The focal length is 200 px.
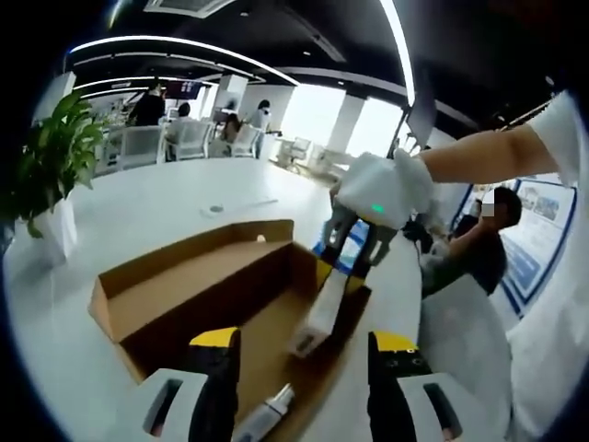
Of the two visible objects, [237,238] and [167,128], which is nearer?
[237,238]

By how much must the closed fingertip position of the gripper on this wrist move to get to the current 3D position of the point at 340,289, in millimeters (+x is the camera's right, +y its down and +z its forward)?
(50, 15, 118)

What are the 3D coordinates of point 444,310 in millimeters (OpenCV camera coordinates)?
(323, 164, 338)

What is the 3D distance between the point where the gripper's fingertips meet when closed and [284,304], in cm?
20.2

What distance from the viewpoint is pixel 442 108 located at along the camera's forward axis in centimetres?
259.4

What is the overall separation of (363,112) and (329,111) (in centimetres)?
90.6

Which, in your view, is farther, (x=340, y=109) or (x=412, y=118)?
(x=340, y=109)

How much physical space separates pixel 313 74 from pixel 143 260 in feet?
17.220

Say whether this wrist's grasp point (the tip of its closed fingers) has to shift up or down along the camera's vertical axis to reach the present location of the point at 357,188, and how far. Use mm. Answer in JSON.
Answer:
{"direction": "up", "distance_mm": 97}

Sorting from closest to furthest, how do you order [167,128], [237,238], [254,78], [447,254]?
1. [237,238]
2. [447,254]
3. [167,128]
4. [254,78]

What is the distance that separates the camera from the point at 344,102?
13.330 ft

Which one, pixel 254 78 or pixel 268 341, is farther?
pixel 254 78

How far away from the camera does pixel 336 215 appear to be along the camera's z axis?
0.748 feet

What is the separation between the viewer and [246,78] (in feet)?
14.125

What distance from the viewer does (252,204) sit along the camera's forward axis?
606mm

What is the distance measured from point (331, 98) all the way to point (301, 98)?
2.901 ft

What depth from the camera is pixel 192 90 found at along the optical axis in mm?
1953

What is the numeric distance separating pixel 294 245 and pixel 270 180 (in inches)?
25.12

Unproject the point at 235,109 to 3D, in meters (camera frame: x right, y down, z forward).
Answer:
(-1.400, -2.647, 3.101)

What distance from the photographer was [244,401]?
16.1 centimetres

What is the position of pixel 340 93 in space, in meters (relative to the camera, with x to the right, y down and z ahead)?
(0.955, -3.868, 4.000)

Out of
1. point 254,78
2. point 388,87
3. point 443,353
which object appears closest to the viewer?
point 443,353

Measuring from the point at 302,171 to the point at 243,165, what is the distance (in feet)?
11.918

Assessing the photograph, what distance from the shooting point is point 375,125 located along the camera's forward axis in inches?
157.53

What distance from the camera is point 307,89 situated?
4257mm

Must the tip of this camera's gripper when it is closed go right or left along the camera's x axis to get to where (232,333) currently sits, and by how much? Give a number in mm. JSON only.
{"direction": "left", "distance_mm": 37}

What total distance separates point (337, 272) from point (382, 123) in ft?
16.511
